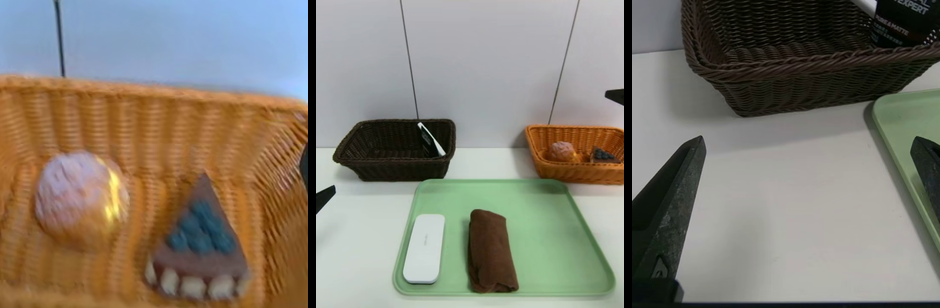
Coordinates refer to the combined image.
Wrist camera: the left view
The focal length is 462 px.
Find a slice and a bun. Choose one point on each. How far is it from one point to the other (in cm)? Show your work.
Slice: at (200, 247), depth ≈ 32.2 cm
Bun: at (79, 199), depth ≈ 34.0 cm
Gap across the image ≈ 9.1 cm
Depth gap = 34.0 − 32.2 = 1.8 cm
Total distance = √(gap across the image² + depth gap²) = √(9.1² + 1.8²) = 9.3 cm
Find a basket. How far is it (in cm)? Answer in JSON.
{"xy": [128, 123], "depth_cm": 39.8}
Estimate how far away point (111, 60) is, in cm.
37.7
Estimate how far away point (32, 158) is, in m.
0.43
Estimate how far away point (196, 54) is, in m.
0.37
